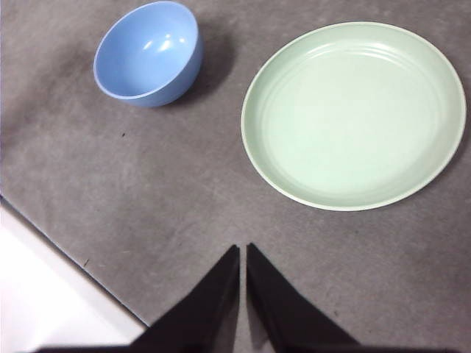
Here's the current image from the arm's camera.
> The plate at (353, 114) is the target. How far do I shift sideways and vertically to align? Report lengths in millimetres. Answer in a sentence.
The sideways and vertical offset from the gripper's axis to the plate at (353, 114) is 112 mm to the right and 9 mm up.
> Would the plate at (353, 114) remain out ahead of the end effector after it moves 100 mm forward? True or false?
true
